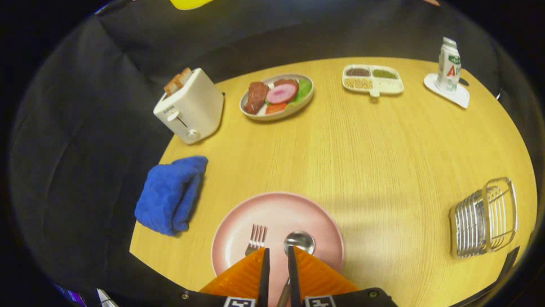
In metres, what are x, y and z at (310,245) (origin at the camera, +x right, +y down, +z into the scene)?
(0.050, 0.137, 0.211)

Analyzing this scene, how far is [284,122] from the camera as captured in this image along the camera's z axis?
411 mm

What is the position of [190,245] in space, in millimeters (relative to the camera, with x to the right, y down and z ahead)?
(-159, 192, 282)

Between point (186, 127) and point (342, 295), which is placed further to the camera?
point (186, 127)

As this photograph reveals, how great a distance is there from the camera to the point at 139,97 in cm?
69.5

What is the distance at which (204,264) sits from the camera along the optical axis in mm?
248

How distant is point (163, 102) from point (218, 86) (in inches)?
17.02

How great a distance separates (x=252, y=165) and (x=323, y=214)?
18.2 cm

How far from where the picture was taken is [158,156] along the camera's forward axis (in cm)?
80.8

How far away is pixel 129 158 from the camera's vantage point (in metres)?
0.674

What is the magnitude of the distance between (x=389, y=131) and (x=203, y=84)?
1.499ft

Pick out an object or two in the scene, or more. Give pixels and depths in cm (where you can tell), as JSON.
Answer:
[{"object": "white toaster", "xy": [189, 106], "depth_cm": 38.5}, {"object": "divided snack tray", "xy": [372, 79], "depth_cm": 40.1}, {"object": "metal spoon", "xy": [298, 242]}, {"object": "folded blue cloth", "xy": [171, 193], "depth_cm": 30.4}, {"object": "wire cutlery holder", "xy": [483, 218]}, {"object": "bottle", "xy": [448, 65]}]

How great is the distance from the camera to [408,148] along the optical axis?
0.261 m

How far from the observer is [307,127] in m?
0.377

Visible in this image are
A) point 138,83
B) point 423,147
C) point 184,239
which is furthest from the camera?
point 138,83

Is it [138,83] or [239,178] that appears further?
[138,83]

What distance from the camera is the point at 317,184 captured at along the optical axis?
0.281 meters

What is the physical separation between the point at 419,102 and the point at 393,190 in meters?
0.286
